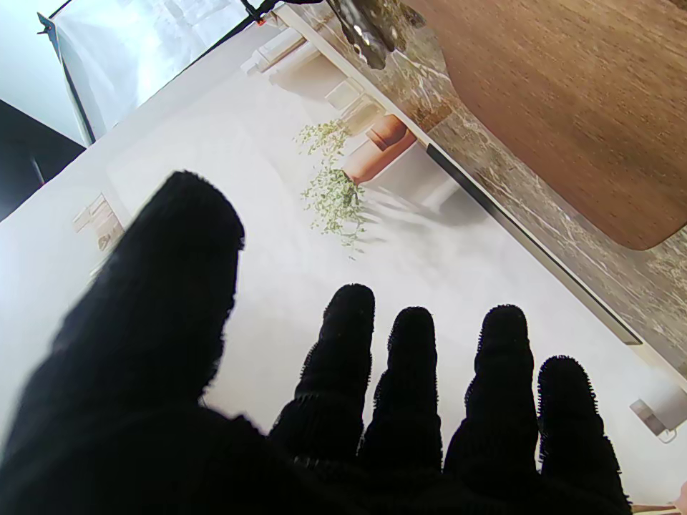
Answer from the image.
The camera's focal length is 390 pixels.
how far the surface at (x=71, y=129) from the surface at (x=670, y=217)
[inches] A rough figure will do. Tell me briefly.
As the crow flies, the surface at (x=71, y=129) to the surface at (x=670, y=217) is 141 in.
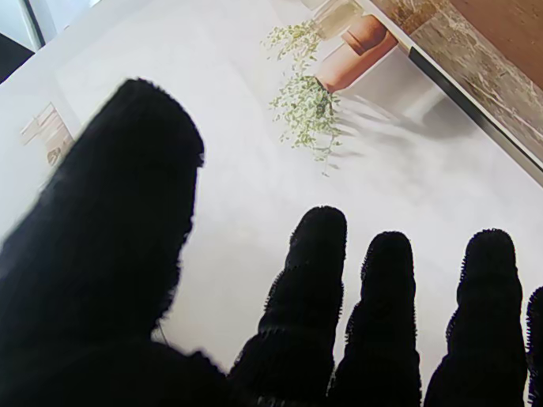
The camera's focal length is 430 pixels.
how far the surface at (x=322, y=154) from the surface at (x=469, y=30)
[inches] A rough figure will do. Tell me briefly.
As the crow flies, the surface at (x=322, y=154) to the surface at (x=469, y=30) is 15 in.
